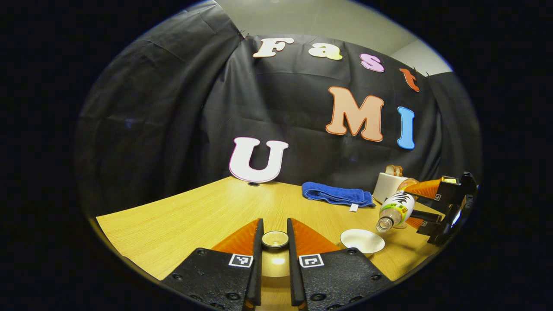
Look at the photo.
> Work out how far the table seen at [181, 220] is from the camera's viewpoint.
20.2 cm
> Find the depth of pixel [177, 179].
54.8 cm
> Work out how far the teacup seen at [362, 241] is from the camera's viewpoint.
15.9 cm
